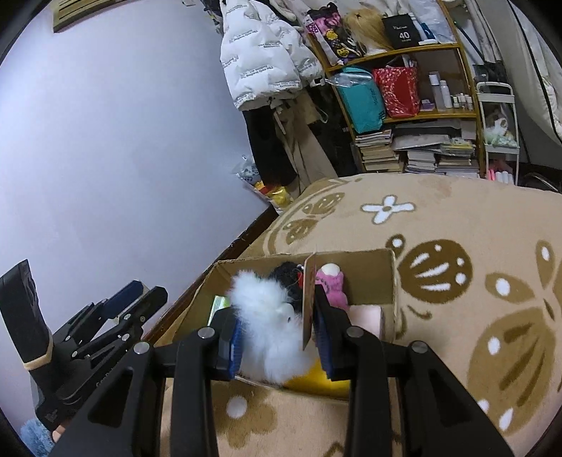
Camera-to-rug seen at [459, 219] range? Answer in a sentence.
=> The camera is separated from the rug seen at [459, 219] by 28.9 centimeters.
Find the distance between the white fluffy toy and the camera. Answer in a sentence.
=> The depth of the white fluffy toy is 9.1 centimeters.
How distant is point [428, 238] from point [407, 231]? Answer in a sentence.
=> Measured in 3D, the distance from point [407, 231] to point [428, 238] is 4.0 centimeters.
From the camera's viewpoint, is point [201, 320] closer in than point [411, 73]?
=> yep
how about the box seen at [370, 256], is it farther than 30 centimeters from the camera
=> nope
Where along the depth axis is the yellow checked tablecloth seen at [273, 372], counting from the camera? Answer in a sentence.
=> I can't see the yellow checked tablecloth here.
